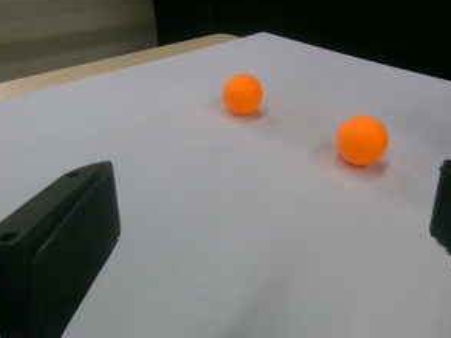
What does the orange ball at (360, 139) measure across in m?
0.038
